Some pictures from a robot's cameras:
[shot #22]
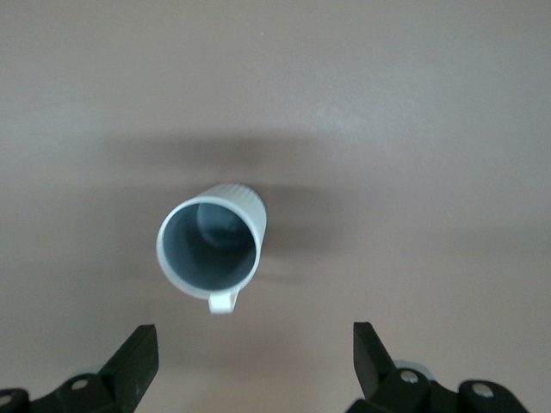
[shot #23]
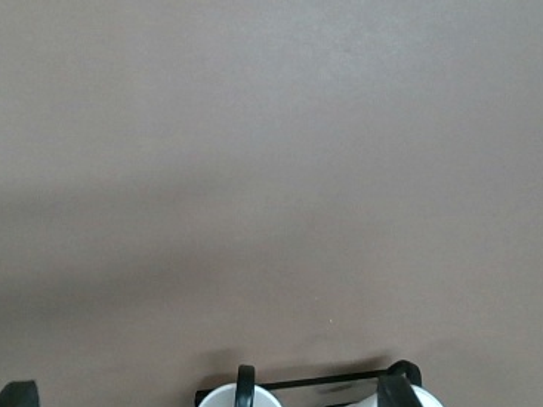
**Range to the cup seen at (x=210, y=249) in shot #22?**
The depth of the cup seen at (x=210, y=249) in shot #22 is 14.2 inches.

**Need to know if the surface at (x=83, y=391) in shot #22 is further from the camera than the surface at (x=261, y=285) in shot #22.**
no

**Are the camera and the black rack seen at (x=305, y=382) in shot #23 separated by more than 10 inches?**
yes

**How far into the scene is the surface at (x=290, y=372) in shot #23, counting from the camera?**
The surface at (x=290, y=372) in shot #23 sits 25.4 inches from the camera.

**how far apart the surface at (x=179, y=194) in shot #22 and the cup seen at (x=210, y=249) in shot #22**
The Euclidean distance from the surface at (x=179, y=194) in shot #22 to the cup seen at (x=210, y=249) in shot #22 measures 2.7 inches.

